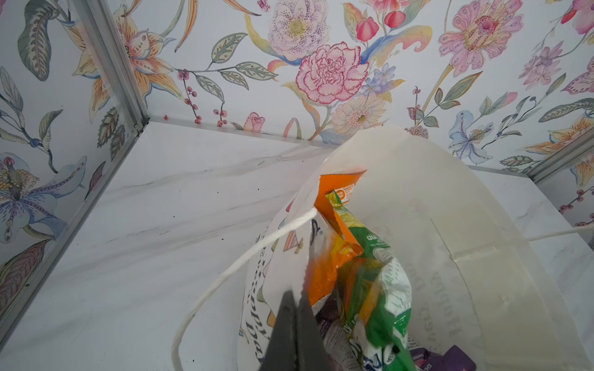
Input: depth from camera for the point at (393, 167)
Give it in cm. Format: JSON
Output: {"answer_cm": 19.4}
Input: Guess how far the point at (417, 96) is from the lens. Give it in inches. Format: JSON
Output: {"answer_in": 20.5}
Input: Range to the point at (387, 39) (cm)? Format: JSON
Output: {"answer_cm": 43.0}
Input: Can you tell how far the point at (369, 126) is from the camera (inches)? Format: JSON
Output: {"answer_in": 22.6}
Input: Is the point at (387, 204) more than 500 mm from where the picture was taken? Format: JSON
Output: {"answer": false}
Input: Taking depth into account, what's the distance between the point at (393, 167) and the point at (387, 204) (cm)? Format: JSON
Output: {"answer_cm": 4.8}
